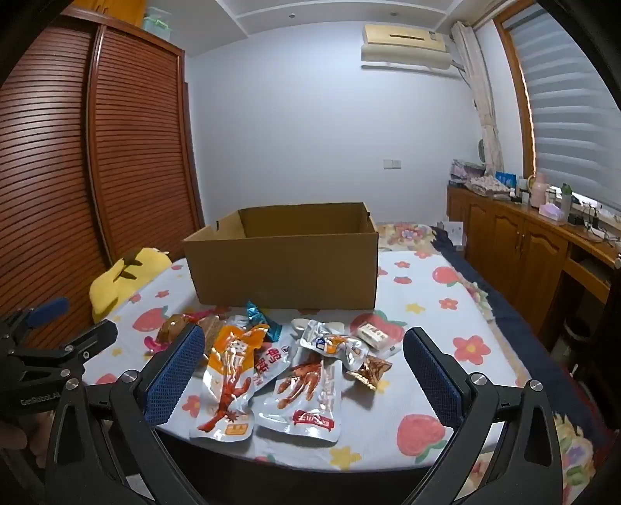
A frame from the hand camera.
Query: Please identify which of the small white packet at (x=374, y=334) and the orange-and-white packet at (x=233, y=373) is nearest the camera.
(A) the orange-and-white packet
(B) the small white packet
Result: A
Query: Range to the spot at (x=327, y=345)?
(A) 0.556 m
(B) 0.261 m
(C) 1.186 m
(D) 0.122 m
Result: B
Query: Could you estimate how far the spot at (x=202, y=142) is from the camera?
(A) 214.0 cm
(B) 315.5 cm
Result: A
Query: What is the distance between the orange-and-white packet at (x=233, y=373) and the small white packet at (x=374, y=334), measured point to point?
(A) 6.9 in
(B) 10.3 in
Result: A
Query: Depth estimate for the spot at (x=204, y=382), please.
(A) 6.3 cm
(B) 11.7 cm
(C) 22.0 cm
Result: C
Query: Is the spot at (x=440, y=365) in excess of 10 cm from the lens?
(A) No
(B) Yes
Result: A
